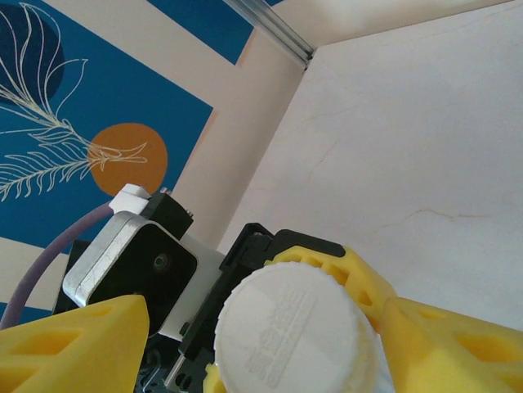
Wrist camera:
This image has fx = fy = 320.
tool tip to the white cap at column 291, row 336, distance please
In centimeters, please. 1.4
